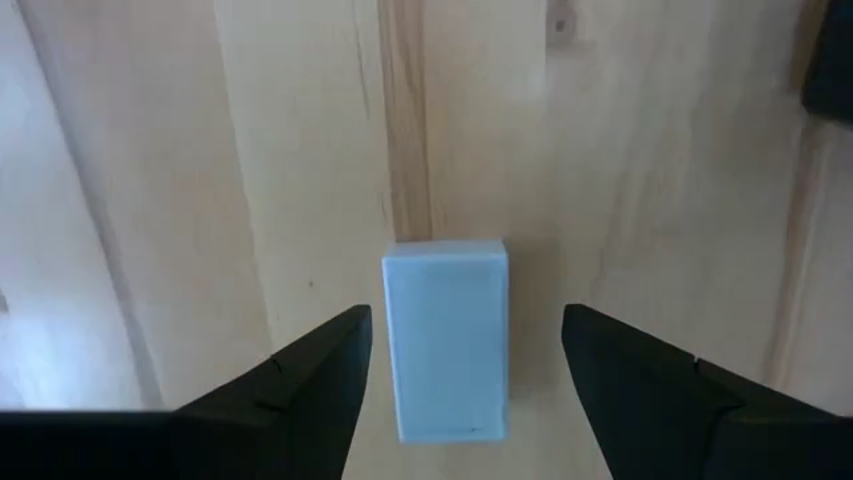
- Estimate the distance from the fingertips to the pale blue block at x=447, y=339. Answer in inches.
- ~0.7 in
